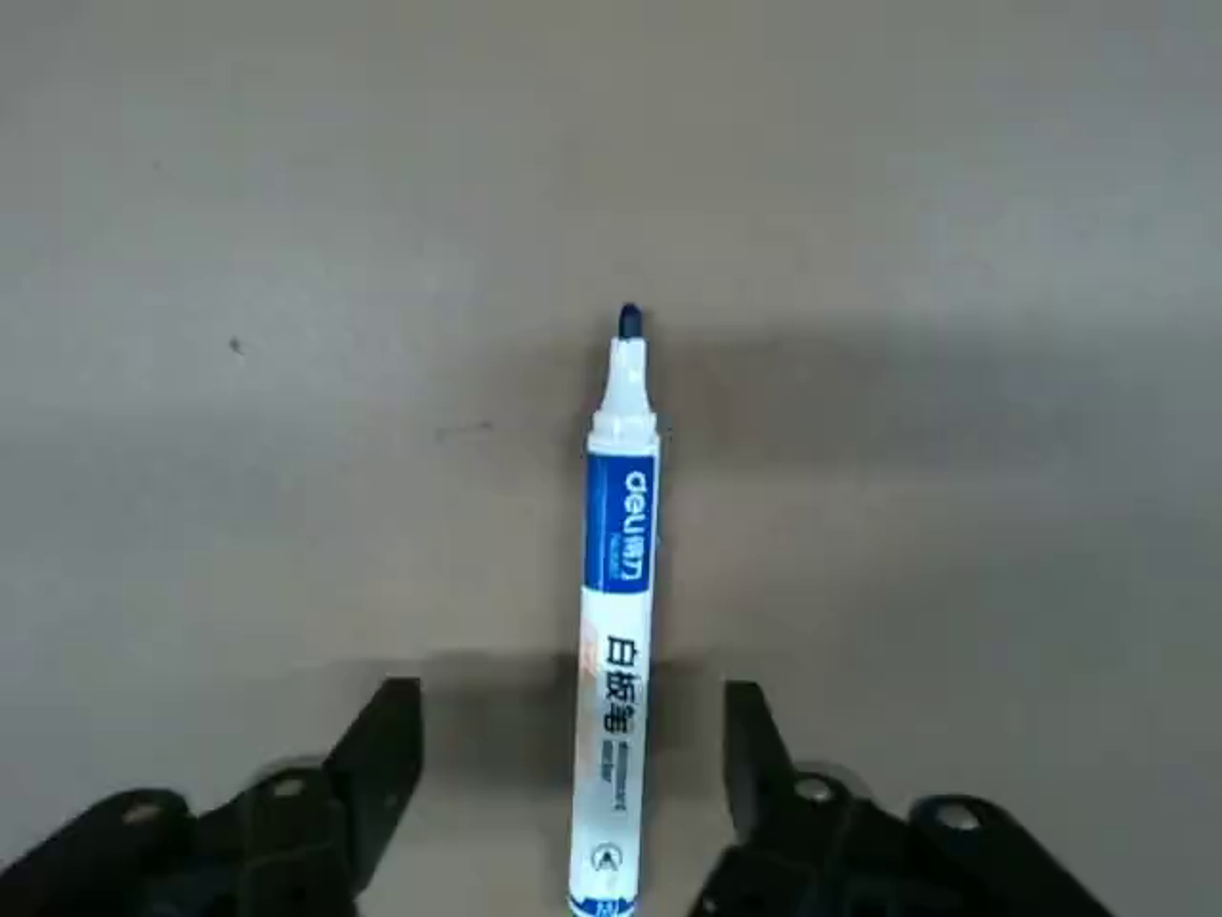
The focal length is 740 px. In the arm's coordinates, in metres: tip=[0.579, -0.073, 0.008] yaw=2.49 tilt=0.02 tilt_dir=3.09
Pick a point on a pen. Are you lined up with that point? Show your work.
Pen: at (615, 631)
Going straight down, the gripper lands at: (575, 709)
Error right in the picture ≈ 0.009 m
Error up in the picture ≈ 0.018 m
Picture right, in the arm's axes = (cos(yaw), sin(yaw)) = (cos(2.49), sin(2.49)) = (-0.795, 0.606)
Picture up, in the arm's axes = (-sin(yaw), cos(yaw)) = (-0.606, -0.795)
Move = error right · picture right + error up · picture up = 0.009 · (-0.795, 0.606) + 0.018 · (-0.606, -0.795) = (-0.018, -0.009) m
Goal = tip + move = (0.579, -0.073) + (-0.018, -0.009) = (0.561, -0.082) m
Length of the move = √((-0.018)² + (-0.009)²) = 0.02012 m
Lined up (within 0.02 m)? 0.02012 ≥ 0.02, so no
